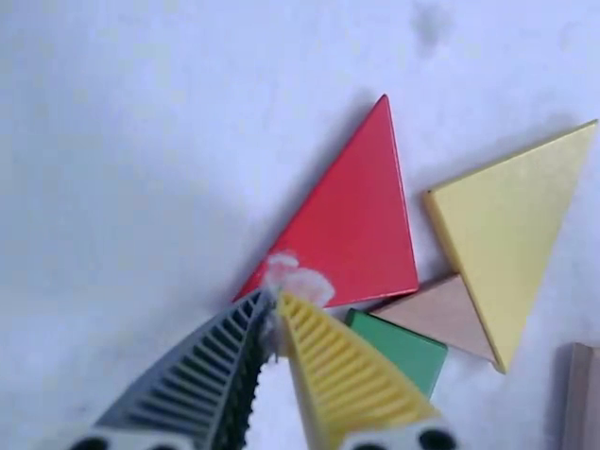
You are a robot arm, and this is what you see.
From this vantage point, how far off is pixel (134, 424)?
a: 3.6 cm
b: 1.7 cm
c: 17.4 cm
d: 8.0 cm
d: 8.0 cm
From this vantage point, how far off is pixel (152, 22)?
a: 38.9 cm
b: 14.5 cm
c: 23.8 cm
b: 14.5 cm
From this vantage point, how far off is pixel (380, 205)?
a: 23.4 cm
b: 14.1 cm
b: 14.1 cm
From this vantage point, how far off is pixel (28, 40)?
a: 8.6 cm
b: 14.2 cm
b: 14.2 cm
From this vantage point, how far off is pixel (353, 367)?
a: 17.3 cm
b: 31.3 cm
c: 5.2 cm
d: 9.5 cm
d: 9.5 cm
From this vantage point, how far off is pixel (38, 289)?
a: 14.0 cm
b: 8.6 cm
a: 14.0 cm
